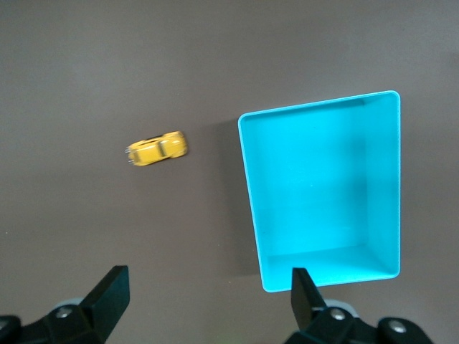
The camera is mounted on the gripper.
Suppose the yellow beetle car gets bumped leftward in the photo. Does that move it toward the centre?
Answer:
no
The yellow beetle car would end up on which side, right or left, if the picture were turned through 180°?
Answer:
right
